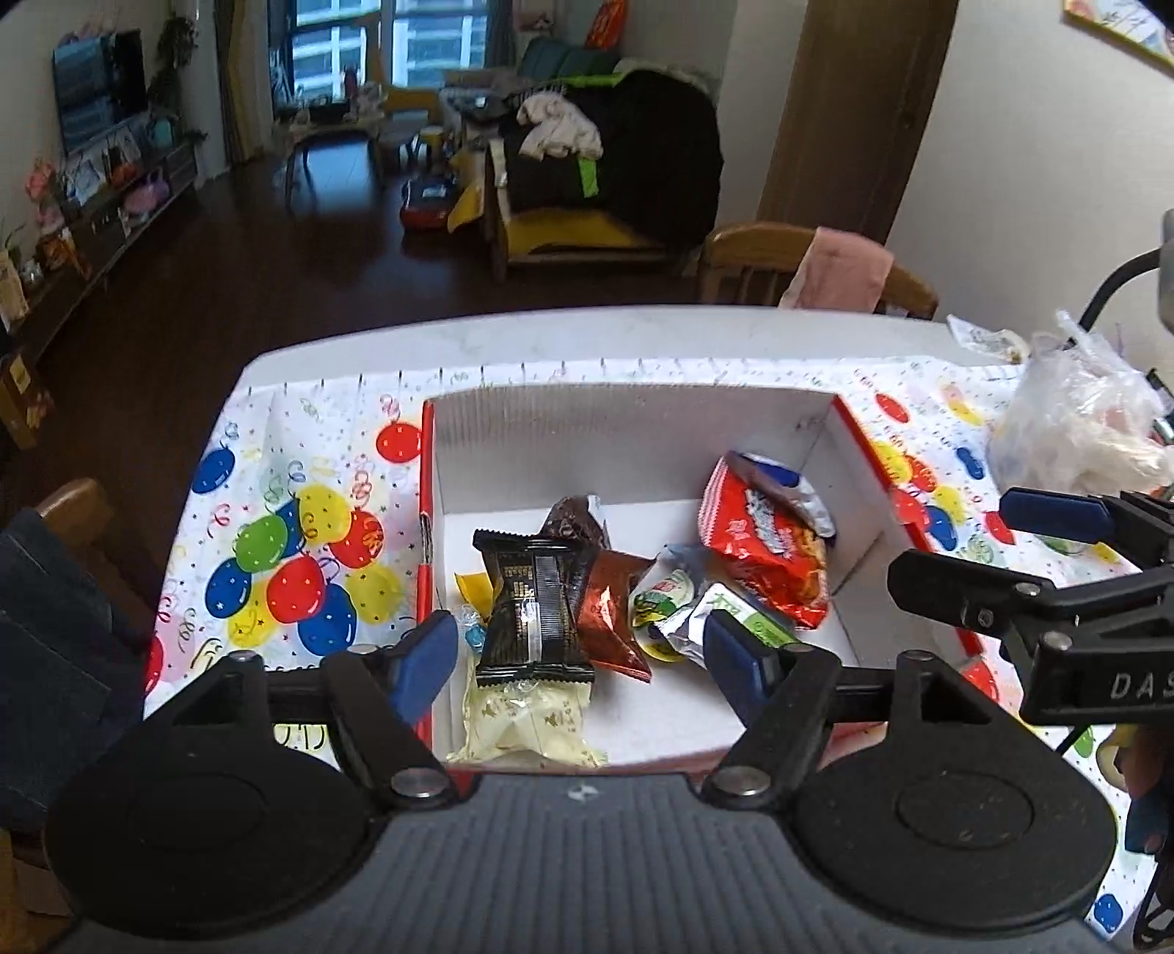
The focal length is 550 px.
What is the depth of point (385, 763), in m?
0.06
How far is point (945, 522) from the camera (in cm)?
42.9
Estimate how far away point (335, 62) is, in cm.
312.2
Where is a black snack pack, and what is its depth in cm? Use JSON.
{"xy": [532, 641], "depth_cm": 25.3}
